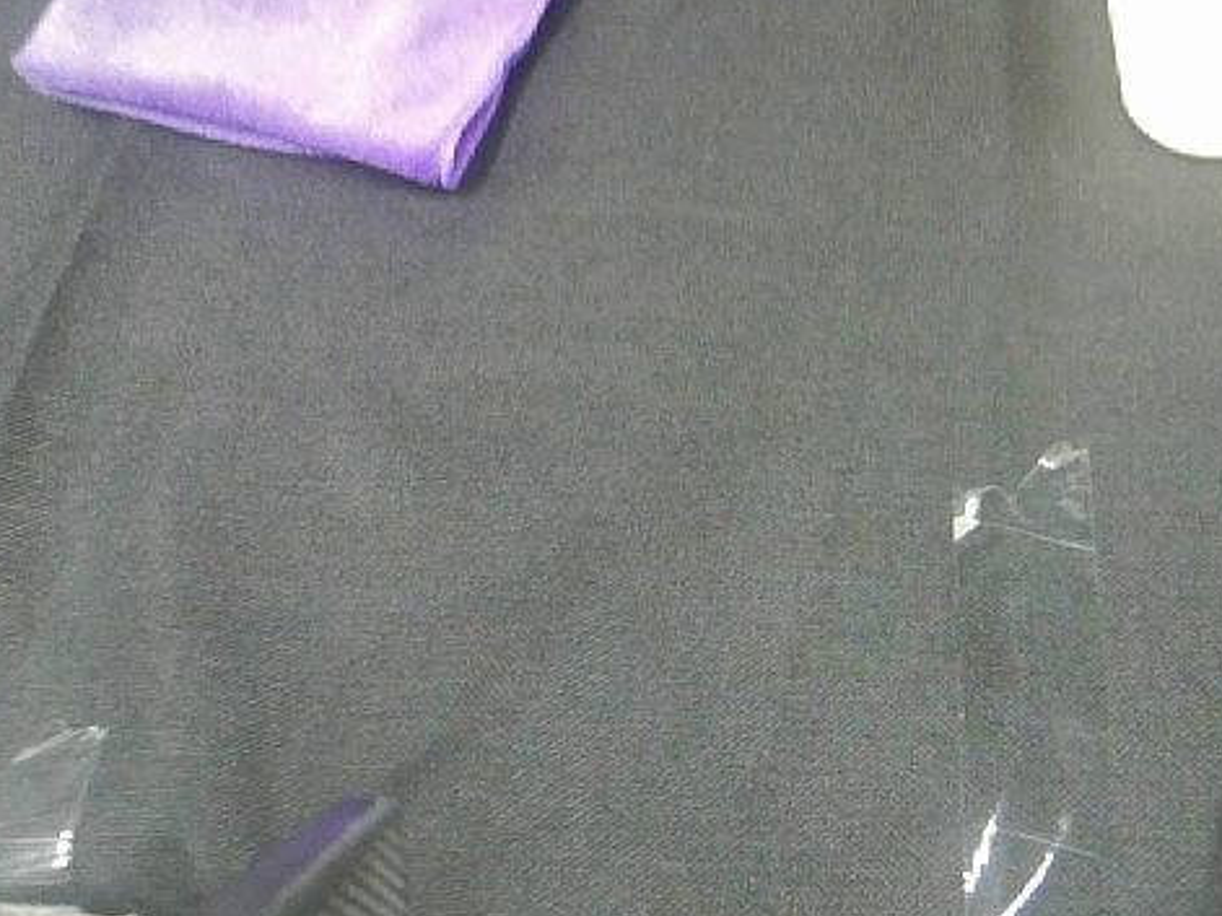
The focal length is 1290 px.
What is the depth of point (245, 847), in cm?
37.6
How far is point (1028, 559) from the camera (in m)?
0.408
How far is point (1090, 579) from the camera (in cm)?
40.4
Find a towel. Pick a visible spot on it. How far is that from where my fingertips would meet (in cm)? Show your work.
Where the fingertips would meet: at (801, 886), depth ≈ 12.0 cm
Towel: at (307, 58), depth ≈ 50.6 cm
Ahead = object depth − fingertip depth = 50.6 − 12.0 = 38.6 cm
Right of the fingertips ≈ -19.0 cm
Down from the fingertips ≈ -22.1 cm
Total distance = √(ahead² + right² + down²) = √(38.6² + (-19.0)² + (-22.1)²) = 48.4 cm
